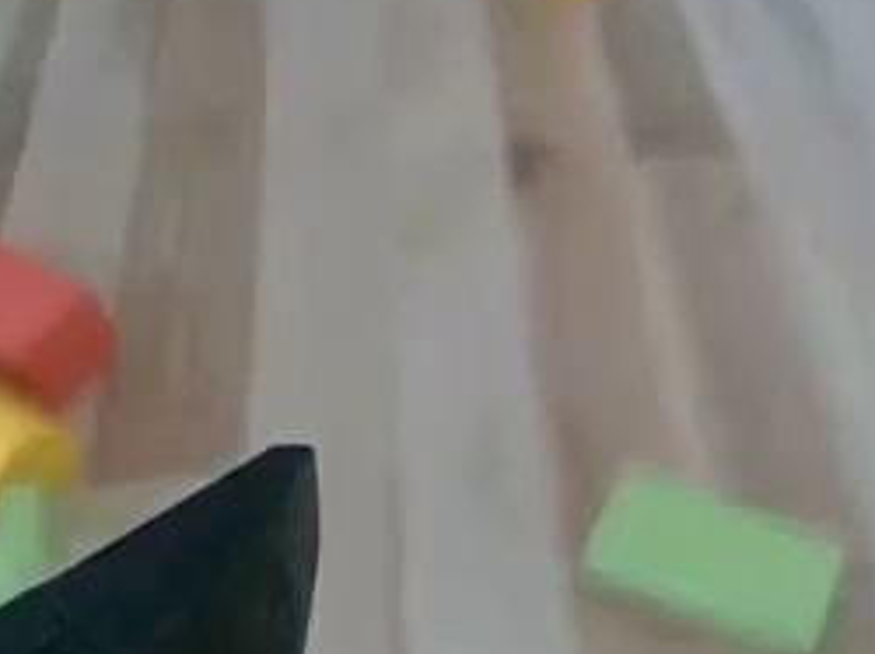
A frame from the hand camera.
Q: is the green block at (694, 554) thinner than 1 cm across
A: nope
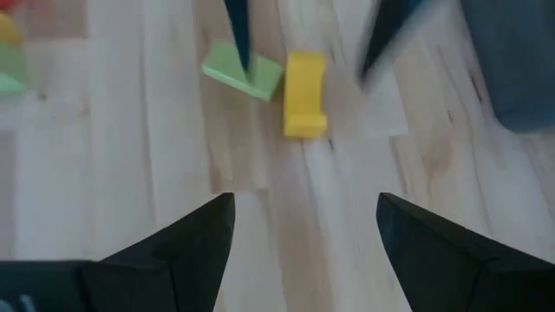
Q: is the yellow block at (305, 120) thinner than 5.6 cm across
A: yep
